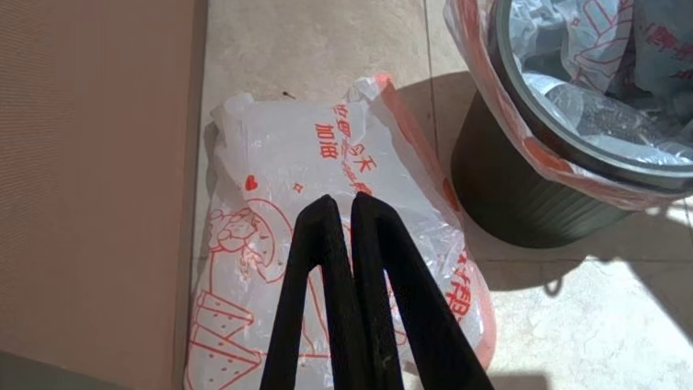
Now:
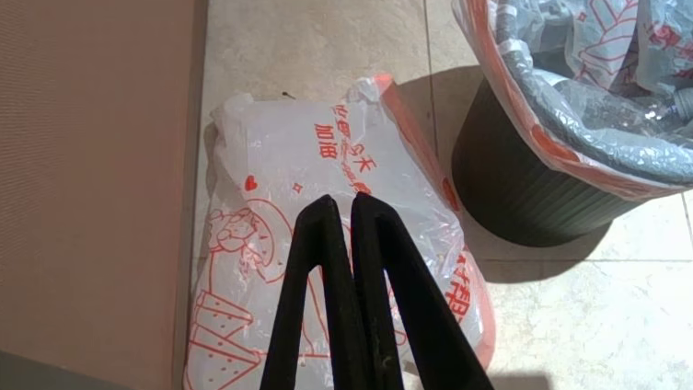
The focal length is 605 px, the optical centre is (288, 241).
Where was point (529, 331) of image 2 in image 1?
[529, 331]
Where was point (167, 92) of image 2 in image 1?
[168, 92]
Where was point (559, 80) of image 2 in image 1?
[555, 85]
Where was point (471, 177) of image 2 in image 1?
[471, 178]
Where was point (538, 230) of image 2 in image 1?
[539, 232]
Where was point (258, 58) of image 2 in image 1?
[258, 58]
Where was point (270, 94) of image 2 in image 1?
[270, 94]
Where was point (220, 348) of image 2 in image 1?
[221, 348]
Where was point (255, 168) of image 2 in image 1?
[255, 168]
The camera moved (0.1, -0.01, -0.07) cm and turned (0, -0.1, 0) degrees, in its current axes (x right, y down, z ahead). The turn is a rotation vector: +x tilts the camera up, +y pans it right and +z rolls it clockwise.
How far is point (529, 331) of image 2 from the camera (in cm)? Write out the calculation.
In image 1: (529, 331)
Lens distortion: small
With the camera's turn undone = (529, 331) rotated by (0, 0.1, 0) degrees = (530, 331)
Shift in x = 530 - 529 = 1 px, too small to triangulate
Depth by eye ≈ 70.0 cm
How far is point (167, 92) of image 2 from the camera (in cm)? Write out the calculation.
In image 1: (168, 92)
Lens distortion: small
With the camera's turn undone = (168, 92) rotated by (0, 0.1, 0) degrees = (169, 92)
Shift in x = 169 - 167 = 2 px, too small to triangulate
Depth by eye ≈ 62.8 cm
